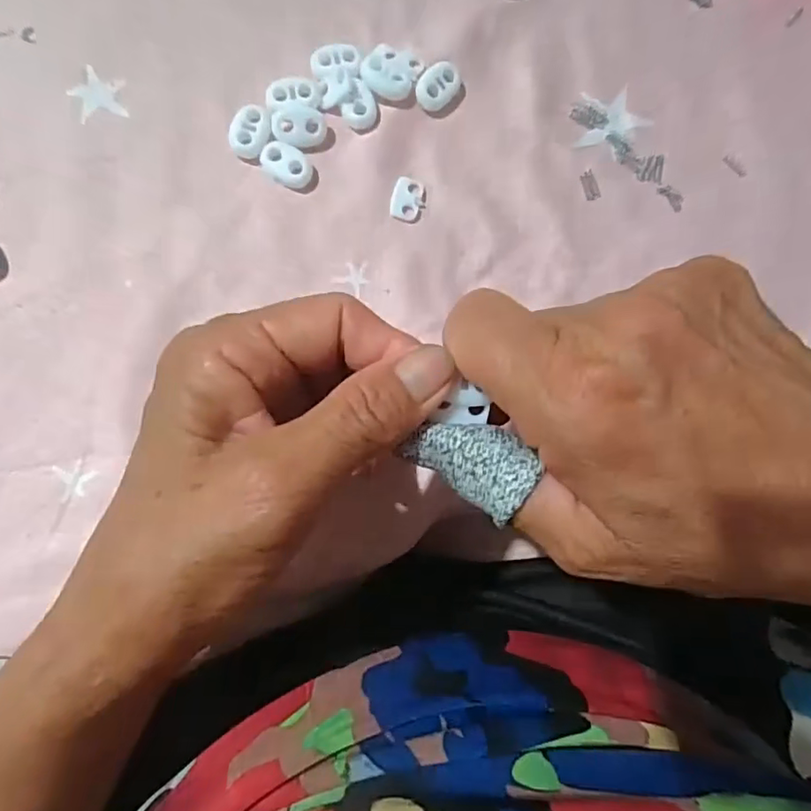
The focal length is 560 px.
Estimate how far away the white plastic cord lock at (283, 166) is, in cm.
23.3
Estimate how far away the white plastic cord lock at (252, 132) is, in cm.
23.2
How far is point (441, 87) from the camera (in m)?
0.237
